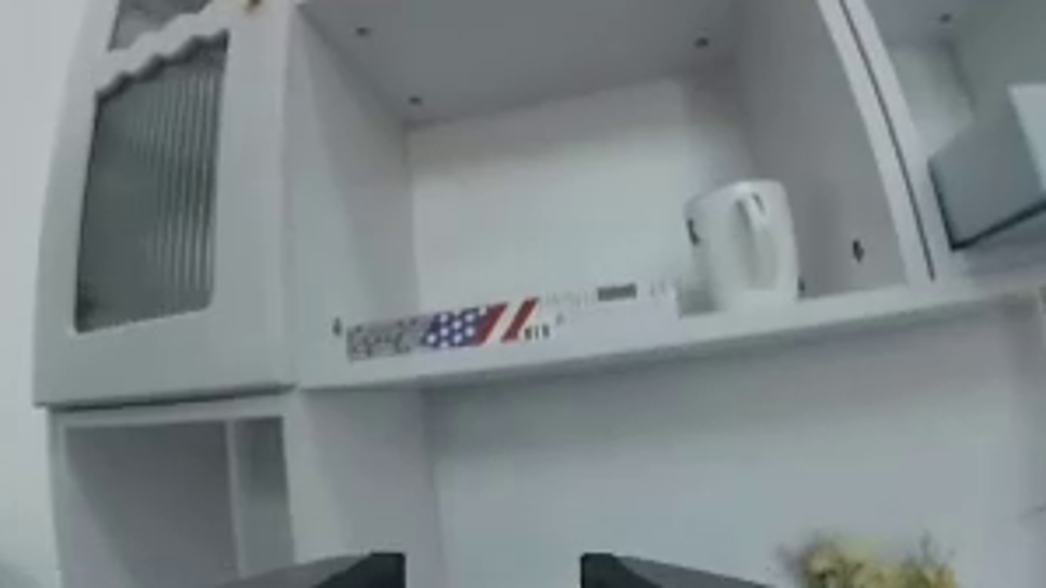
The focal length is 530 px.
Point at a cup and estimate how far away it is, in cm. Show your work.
Location: (743, 239)
Edges: (698, 255), (794, 239)
Apparent size = √((794 - 698)² + (255 - 239)²) = 97 px
True size ≈ 6.9 cm
Depth = focal length · true size / apparent size = 530 · 6.9 / 97 = 37.7 cm
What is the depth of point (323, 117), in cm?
43.2
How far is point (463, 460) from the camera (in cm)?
55.3
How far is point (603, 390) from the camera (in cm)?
53.6
